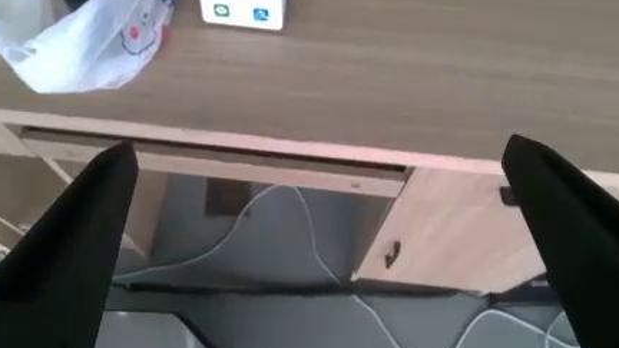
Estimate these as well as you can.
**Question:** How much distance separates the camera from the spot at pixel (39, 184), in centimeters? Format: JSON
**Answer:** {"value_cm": 101.0}

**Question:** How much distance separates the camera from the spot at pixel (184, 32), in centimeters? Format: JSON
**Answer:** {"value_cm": 51.2}

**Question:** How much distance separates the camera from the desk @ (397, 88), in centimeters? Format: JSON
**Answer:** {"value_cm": 49.3}

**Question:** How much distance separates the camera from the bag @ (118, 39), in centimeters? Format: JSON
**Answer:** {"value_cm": 46.9}

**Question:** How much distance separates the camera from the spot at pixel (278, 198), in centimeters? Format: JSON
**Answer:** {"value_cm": 116.4}

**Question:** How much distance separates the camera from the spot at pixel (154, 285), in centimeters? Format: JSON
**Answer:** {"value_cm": 104.9}

